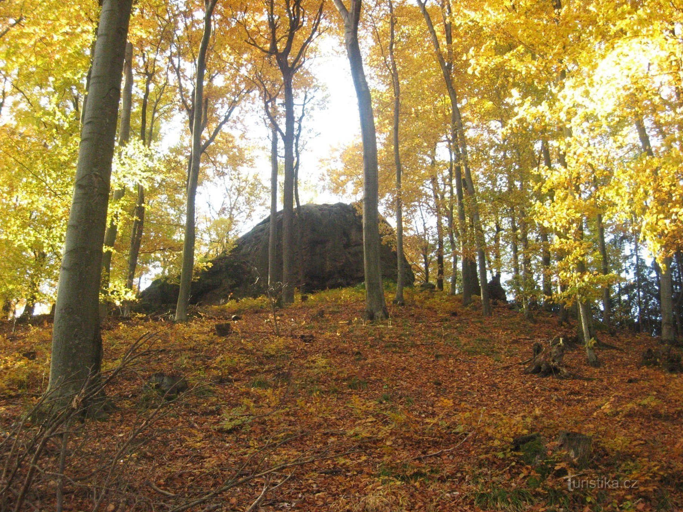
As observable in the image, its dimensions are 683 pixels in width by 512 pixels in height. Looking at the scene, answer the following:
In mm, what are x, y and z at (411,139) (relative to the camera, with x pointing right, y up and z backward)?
(2850, 4729, -18208)

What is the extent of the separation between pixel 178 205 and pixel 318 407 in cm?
1547

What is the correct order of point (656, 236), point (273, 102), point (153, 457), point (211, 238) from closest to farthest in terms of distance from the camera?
point (153, 457) < point (656, 236) < point (273, 102) < point (211, 238)

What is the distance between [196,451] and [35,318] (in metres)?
14.2

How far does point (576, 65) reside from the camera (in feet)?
28.3

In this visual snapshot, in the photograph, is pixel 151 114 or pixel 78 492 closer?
pixel 78 492

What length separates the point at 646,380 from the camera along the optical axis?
27.3ft

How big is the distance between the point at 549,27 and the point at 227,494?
8961mm

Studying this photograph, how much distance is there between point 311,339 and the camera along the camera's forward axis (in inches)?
361

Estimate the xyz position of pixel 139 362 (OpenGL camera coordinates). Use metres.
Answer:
(-1.46, -0.77, -3.14)

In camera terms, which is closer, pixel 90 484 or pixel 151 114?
pixel 90 484

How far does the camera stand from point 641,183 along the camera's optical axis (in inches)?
294

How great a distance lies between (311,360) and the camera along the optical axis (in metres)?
7.67

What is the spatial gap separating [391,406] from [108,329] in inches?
318

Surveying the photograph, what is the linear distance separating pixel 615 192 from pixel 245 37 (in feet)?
40.7

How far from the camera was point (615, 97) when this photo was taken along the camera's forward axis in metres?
7.15

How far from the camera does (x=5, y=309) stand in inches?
593

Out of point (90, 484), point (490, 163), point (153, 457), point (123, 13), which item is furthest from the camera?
point (490, 163)

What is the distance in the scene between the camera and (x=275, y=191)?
17.1 m

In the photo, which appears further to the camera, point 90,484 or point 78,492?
point 78,492

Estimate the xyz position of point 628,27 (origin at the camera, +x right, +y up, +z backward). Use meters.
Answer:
(3.92, 3.12, -6.22)

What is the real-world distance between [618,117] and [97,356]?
31.3 feet

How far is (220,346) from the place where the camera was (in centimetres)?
821
